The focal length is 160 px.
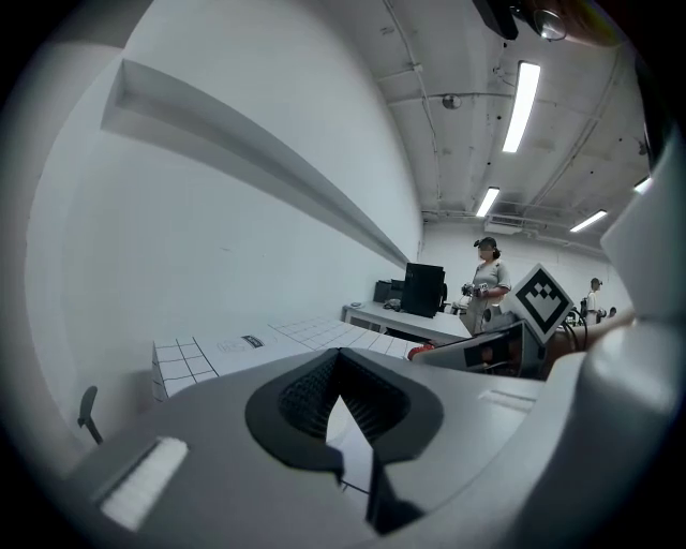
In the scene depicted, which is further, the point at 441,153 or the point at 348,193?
the point at 441,153

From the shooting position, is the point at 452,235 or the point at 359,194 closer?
the point at 359,194

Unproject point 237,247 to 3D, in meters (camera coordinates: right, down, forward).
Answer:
(-0.409, -0.100, 0.563)

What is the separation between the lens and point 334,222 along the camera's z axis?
1078mm

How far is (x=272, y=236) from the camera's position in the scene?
0.69 metres

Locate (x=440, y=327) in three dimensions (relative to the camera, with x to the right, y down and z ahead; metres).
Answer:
(0.721, 0.406, 1.060)

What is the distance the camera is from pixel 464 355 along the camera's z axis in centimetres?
12.5

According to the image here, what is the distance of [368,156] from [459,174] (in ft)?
9.09

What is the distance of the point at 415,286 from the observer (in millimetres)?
1408

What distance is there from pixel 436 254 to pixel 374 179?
13.004 ft

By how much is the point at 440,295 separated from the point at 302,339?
4.108ft

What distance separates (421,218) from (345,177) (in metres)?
3.86

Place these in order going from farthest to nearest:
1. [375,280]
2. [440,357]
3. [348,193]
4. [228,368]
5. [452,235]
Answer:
1. [452,235]
2. [375,280]
3. [348,193]
4. [228,368]
5. [440,357]

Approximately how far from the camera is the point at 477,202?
3.08 meters

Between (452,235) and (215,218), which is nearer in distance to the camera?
(215,218)

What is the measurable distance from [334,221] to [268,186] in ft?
1.73

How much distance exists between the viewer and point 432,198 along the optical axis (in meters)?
3.34

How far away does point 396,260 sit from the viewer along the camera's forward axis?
265.6 centimetres

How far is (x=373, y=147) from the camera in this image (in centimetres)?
112.0

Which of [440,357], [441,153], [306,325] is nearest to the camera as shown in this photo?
[440,357]

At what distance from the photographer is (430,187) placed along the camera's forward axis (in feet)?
9.66

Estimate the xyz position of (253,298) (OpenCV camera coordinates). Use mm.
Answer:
(-387, 112, 649)

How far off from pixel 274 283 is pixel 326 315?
52.3 centimetres
